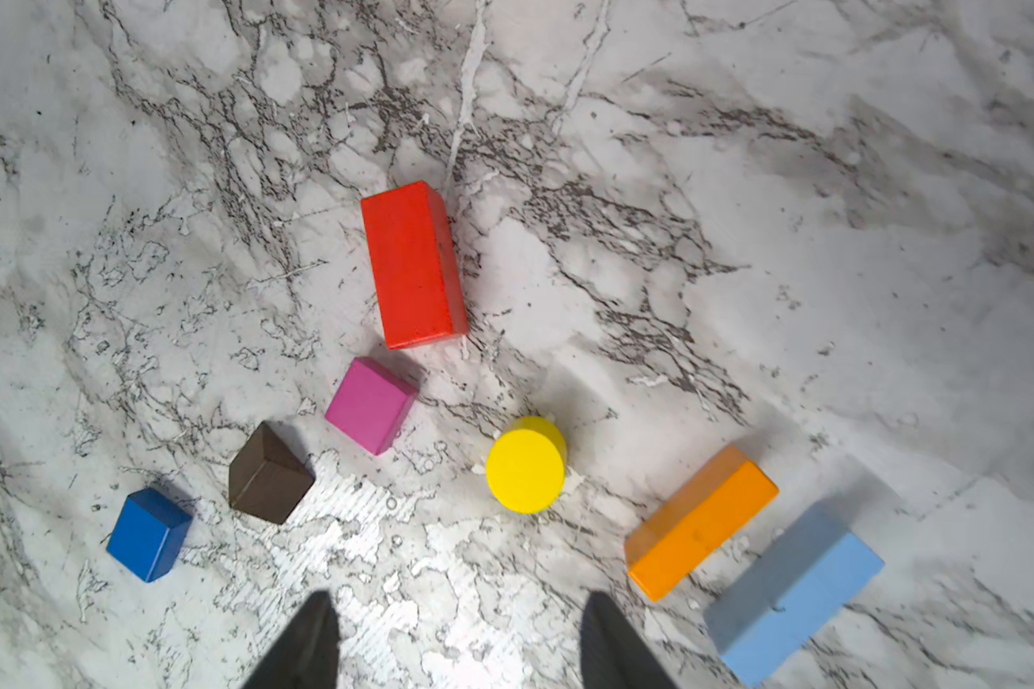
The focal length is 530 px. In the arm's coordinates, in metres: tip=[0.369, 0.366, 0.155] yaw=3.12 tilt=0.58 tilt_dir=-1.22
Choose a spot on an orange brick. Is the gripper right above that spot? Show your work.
Orange brick: pixel (729, 489)
Where the gripper would land: (523, 486)
Gap right in the image ≈ 0.072 m
Gap up in the image ≈ 0.002 m
Image right, in the arm's axes = (cos(yaw), sin(yaw)) = (cos(3.12), sin(3.12)) = (-1.000, 0.022)
Image up, in the arm's axes = (-sin(yaw), cos(yaw)) = (-0.022, -1.000)
Move = gap right · image right + gap up · image up = 0.072 · (-1.000, 0.022) + 0.002 · (-0.022, -1.000) = (-0.072, 0.000) m
Goal = tip + move = (0.369, 0.366) + (-0.072, 0.000) = (0.297, 0.366) m
Length of the move = √((-0.072)² + 0.000²) = 0.072 m
Lined up (within 0.02 m)? 0.072 ≥ 0.02, so no
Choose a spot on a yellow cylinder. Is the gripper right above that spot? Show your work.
Yellow cylinder: pixel (528, 456)
Where the gripper would land: (523, 486)
Gap right in the image ≈ 0.002 m
Gap up in the image ≈ 0.010 m
Image right, in the arm's axes = (cos(yaw), sin(yaw)) = (cos(3.12), sin(3.12)) = (-1.000, 0.022)
Image up, in the arm's axes = (-sin(yaw), cos(yaw)) = (-0.022, -1.000)
Move = gap right · image right + gap up · image up = 0.002 · (-1.000, 0.022) + 0.010 · (-0.022, -1.000) = (-0.002, -0.010) m
Goal = tip + move = (0.369, 0.366) + (-0.002, -0.010) = (0.367, 0.356) m
Length of the move = √((-0.002)² + (-0.010)²) = 0.010 m
Lined up (within 0.02 m)? 0.010 < 0.02, so yes
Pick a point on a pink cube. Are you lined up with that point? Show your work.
Pink cube: pixel (375, 396)
Where the gripper would land: (523, 486)
Gap right in the image ≈ -0.066 m
Gap up in the image ≈ 0.030 m
Image right, in the arm's axes = (cos(yaw), sin(yaw)) = (cos(3.12), sin(3.12)) = (-1.000, 0.022)
Image up, in the arm's axes = (-sin(yaw), cos(yaw)) = (-0.022, -1.000)
Move = gap right · image right + gap up · image up = -0.066 · (-1.000, 0.022) + 0.030 · (-0.022, -1.000) = (0.065, -0.031) m
Goal = tip + move = (0.369, 0.366) + (0.065, -0.031) = (0.434, 0.335) m
Length of the move = √(0.065² + (-0.031)²) = 0.072 m
Lined up (within 0.02 m)? 0.072 ≥ 0.02, so no
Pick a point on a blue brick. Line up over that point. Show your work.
Blue brick: pixel (818, 565)
Where the gripper would land: (523, 486)
Gap right in the image ≈ 0.098 m
Gap up in the image ≈ -0.020 m
Image right, in the arm's axes = (cos(yaw), sin(yaw)) = (cos(3.12), sin(3.12)) = (-1.000, 0.022)
Image up, in the arm's axes = (-sin(yaw), cos(yaw)) = (-0.022, -1.000)
Move = gap right · image right + gap up · image up = 0.098 · (-1.000, 0.022) + (-0.020) · (-0.022, -1.000) = (-0.098, 0.022) m
Goal = tip + move = (0.369, 0.366) + (-0.098, 0.022) = (0.271, 0.388) m
Length of the move = √((-0.098)² + 0.022²) = 0.100 m
Already lined up (within 0.02 m)? 0.100 ≥ 0.02, so no
